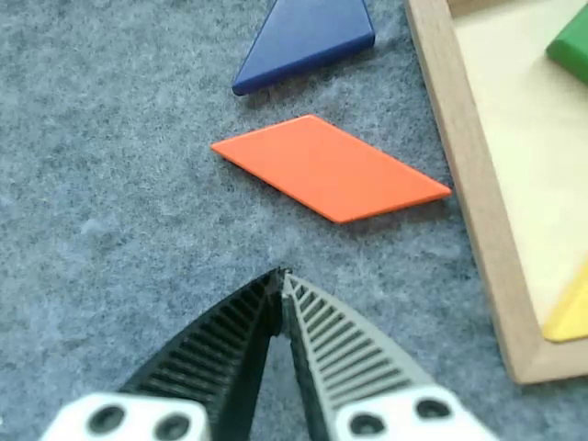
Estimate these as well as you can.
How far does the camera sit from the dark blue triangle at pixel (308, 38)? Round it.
It's 13cm away.
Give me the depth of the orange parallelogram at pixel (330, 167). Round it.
12cm or so.
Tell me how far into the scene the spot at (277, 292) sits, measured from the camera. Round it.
Approximately 12cm.
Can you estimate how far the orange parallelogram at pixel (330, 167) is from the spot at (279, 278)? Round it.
Just about 4cm.
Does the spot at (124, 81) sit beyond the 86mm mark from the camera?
Yes
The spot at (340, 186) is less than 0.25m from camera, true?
Yes
